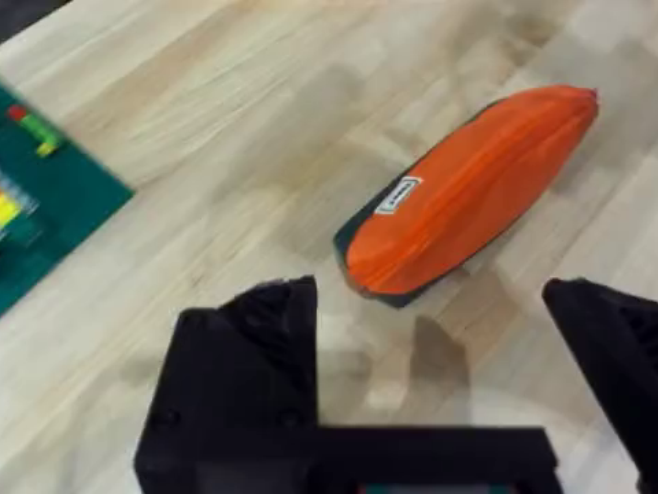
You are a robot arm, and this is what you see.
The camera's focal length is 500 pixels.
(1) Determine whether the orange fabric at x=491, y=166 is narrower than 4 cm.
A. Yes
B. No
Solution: B.
